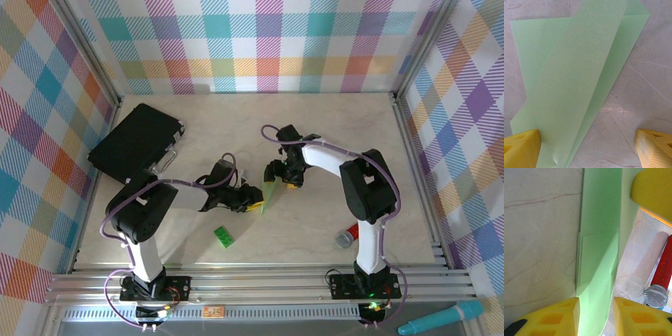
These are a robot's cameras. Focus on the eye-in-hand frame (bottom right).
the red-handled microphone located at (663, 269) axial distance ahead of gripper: 0.227 metres.
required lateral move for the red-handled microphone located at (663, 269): Right.
